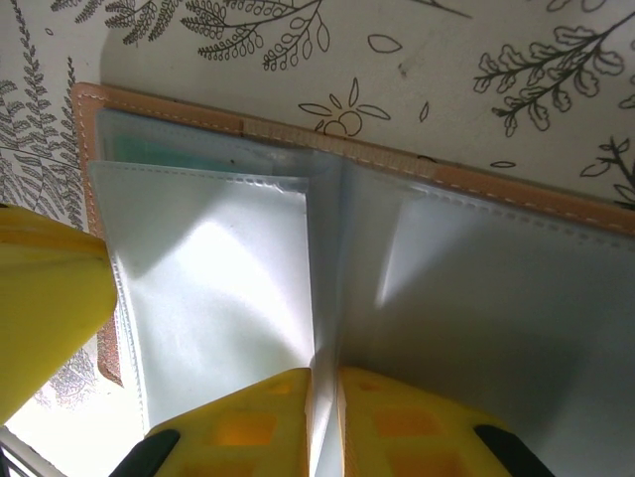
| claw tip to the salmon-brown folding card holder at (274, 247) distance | 3.6 cm |
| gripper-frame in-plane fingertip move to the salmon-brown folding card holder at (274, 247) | 1.1 cm left, then 3.3 cm up |
